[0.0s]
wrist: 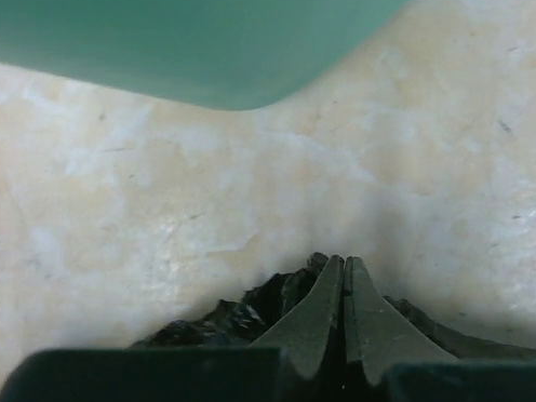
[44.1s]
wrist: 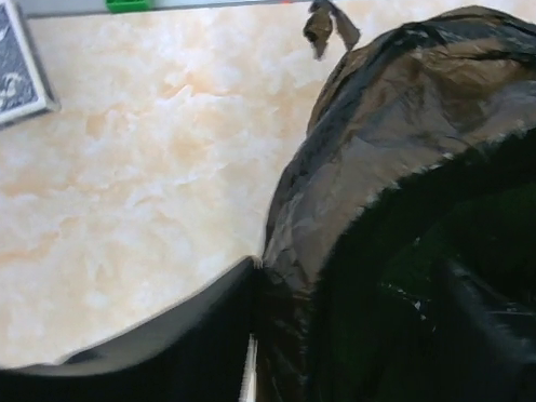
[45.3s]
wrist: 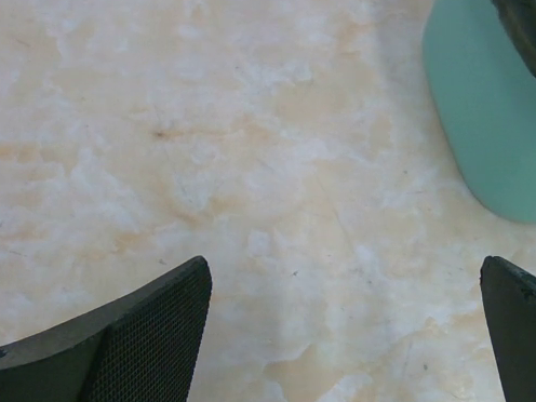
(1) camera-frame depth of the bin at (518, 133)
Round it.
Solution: The bin at (518, 133) is at a depth of 0.23m.
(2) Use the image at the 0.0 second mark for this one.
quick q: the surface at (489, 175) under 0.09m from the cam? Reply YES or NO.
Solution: NO.
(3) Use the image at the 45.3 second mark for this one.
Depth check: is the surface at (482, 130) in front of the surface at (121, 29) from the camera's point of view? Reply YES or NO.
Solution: YES.
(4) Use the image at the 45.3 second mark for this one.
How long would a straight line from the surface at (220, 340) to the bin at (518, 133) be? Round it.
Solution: Between the surface at (220, 340) and the bin at (518, 133), the distance is 0.19m.
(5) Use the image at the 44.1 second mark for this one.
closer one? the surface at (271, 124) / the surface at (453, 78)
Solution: Of the surface at (453, 78) and the surface at (271, 124), the one nearer the lens is the surface at (453, 78).
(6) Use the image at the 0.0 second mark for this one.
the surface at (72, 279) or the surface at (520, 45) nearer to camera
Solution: Of the two, the surface at (72, 279) and the surface at (520, 45), the one nearest the camera is the surface at (520, 45).
